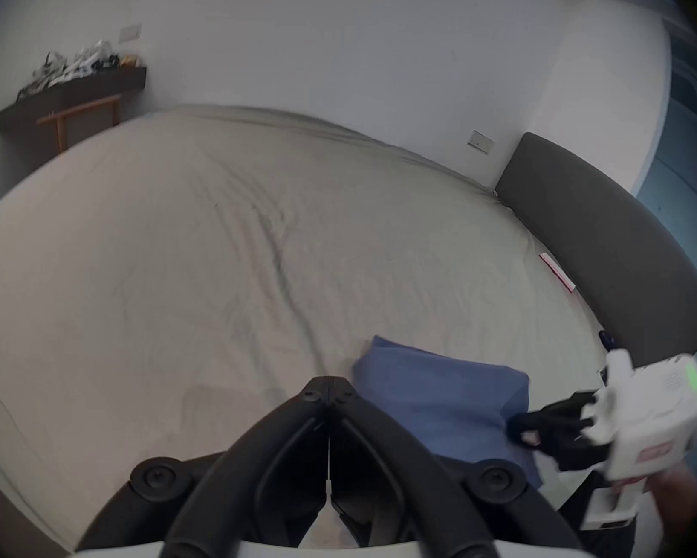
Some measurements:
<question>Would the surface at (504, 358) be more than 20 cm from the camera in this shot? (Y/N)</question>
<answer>Y</answer>
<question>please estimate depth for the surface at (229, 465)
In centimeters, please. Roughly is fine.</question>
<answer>5 cm</answer>
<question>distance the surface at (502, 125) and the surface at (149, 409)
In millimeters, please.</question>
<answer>1819 mm</answer>
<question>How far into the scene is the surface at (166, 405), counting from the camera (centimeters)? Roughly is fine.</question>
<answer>14 cm</answer>
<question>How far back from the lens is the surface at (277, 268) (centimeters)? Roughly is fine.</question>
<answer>29 cm</answer>
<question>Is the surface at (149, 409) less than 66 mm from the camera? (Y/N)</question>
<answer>N</answer>
